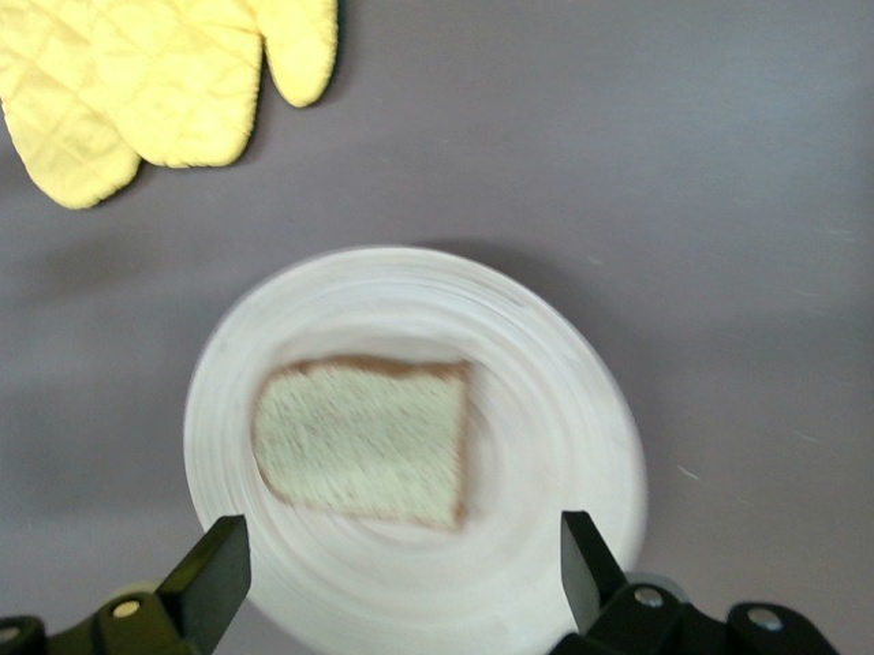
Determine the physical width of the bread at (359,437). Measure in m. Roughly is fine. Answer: ~0.14 meters
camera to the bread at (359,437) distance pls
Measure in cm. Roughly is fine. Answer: ~35 centimeters
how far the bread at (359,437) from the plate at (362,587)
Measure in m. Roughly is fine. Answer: ~0.12 meters
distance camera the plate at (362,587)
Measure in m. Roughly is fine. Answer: ~0.38 meters
